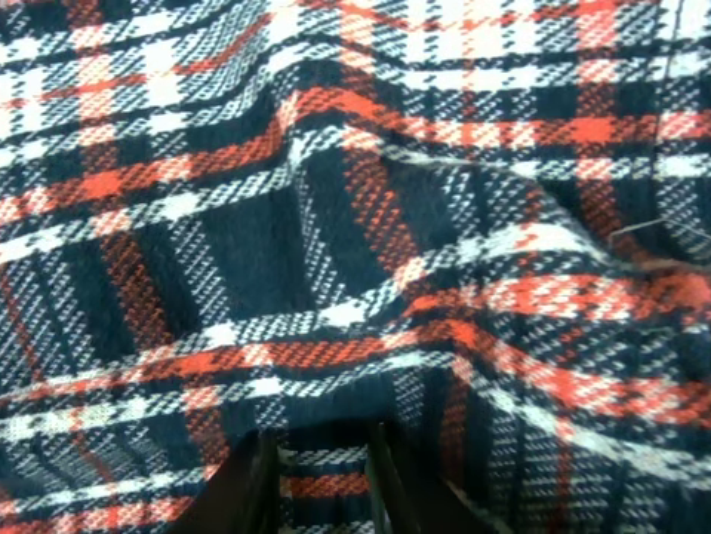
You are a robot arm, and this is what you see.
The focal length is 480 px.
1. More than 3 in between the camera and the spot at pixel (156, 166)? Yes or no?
Yes
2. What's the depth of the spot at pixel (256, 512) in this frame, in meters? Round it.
0.07
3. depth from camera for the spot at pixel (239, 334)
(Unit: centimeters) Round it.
9
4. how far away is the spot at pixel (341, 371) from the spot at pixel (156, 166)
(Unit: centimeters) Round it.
5
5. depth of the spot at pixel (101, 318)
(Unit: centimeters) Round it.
9
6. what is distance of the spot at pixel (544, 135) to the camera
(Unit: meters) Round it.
0.09
